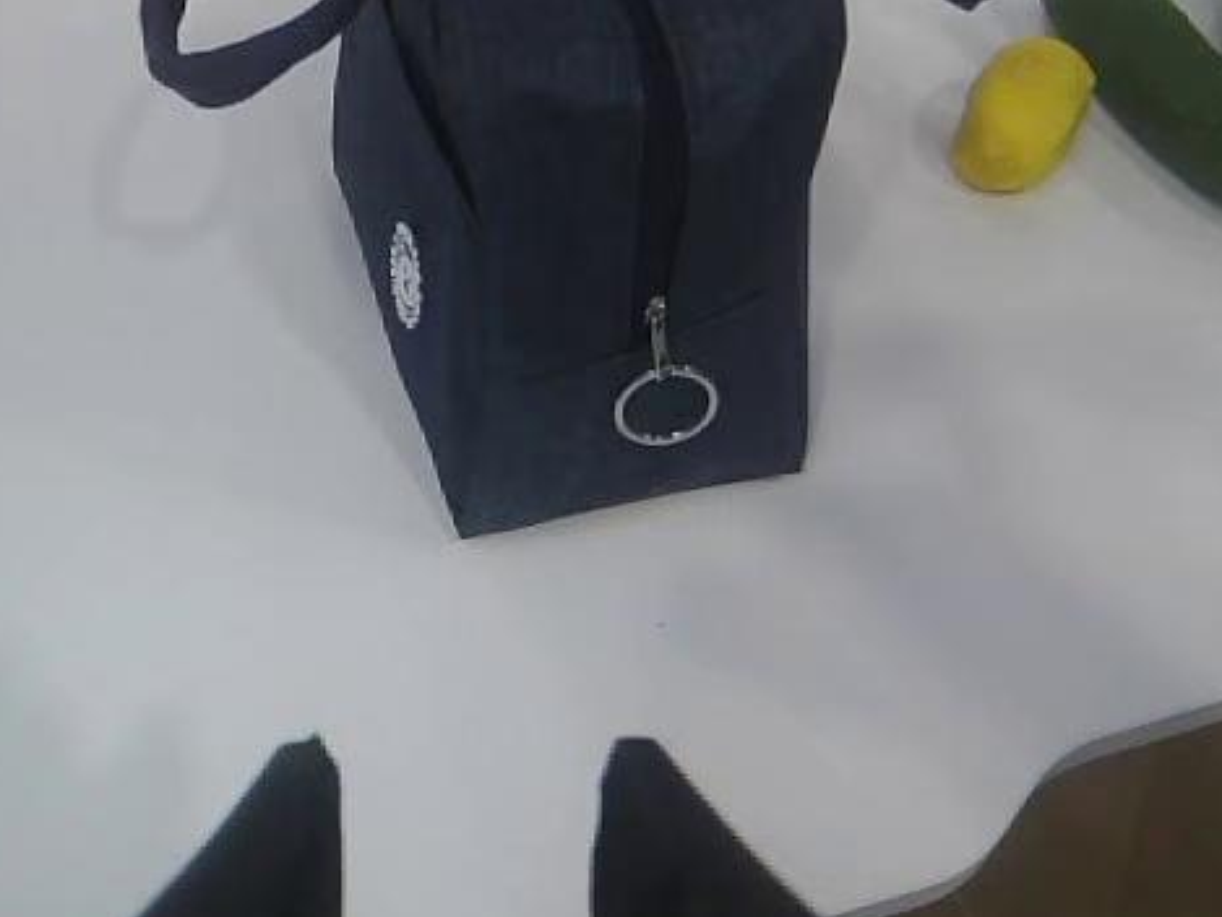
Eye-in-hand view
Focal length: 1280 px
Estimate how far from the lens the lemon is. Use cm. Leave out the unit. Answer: 46.7
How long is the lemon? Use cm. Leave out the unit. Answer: 5.9
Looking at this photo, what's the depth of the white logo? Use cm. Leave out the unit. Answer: 40.3
